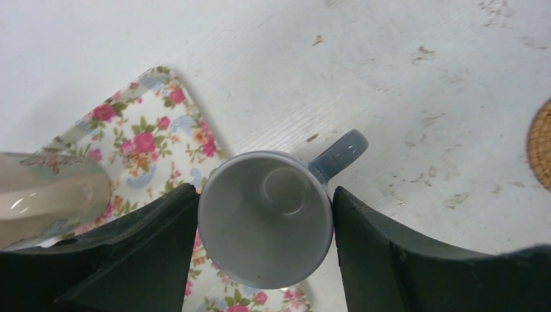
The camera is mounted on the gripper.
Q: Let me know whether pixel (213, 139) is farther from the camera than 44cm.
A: no
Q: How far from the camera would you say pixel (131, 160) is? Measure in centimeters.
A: about 29.9cm
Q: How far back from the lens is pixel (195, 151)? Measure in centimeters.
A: about 28.6cm
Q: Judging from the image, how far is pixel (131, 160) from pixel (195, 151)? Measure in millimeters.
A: about 74mm
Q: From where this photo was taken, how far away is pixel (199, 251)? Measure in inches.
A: about 11.4in
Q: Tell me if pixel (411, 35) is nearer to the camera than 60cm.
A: yes
